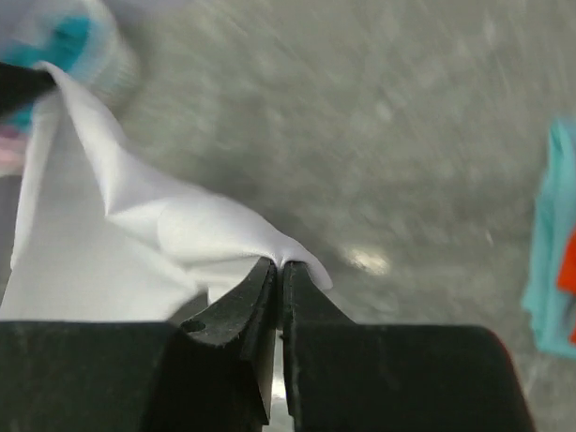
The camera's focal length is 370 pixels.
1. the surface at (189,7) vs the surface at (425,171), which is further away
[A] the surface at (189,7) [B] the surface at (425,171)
A
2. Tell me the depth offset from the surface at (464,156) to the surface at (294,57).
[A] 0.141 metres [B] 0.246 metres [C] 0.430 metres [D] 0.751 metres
A
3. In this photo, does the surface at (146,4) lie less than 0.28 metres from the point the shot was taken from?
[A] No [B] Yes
A
